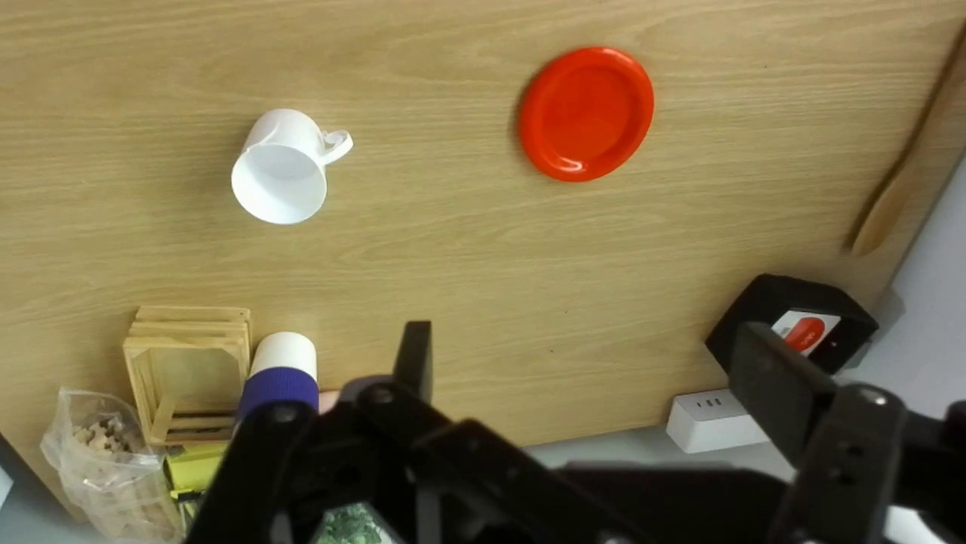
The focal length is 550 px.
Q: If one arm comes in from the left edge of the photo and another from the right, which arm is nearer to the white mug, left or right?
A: left
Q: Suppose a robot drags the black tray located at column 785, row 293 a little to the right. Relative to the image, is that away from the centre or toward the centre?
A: away from the centre
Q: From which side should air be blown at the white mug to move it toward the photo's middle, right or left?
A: left
